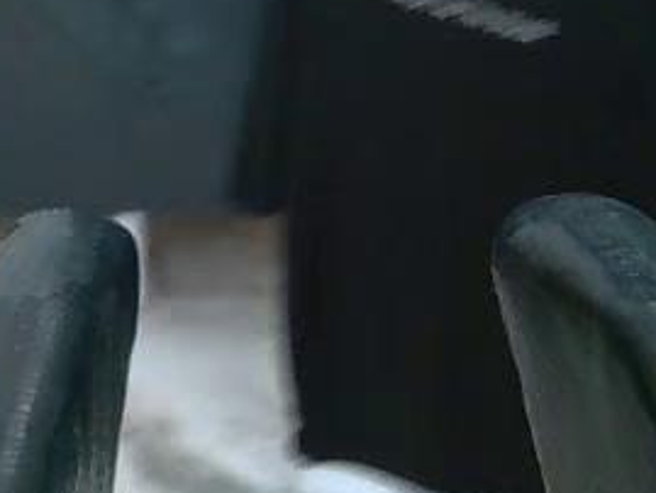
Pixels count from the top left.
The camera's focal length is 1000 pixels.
Q1. how far away is the surface at <232, 460> from the camera in this shot
A1. 1112mm

Q2. Estimate the camera's range to the surface at <586, 338>.
A2. 83mm

Q3. Quick one: the surface at <288, 257> or the surface at <549, 211>, which is farther out from the camera?
A3. The surface at <288, 257>

